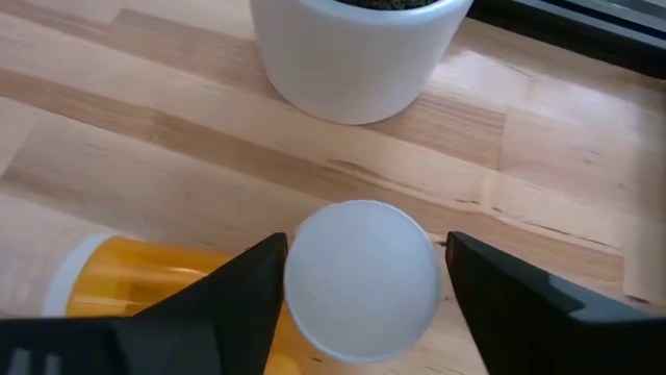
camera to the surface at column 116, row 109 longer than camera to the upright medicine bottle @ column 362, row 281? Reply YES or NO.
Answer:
YES
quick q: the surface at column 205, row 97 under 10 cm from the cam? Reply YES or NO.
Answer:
NO
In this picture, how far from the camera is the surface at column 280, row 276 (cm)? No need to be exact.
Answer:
9 cm
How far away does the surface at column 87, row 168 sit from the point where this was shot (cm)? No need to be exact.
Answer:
15 cm
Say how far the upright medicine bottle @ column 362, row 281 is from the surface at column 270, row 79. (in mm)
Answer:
123 mm
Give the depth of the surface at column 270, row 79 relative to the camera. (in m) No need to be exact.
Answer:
0.17 m
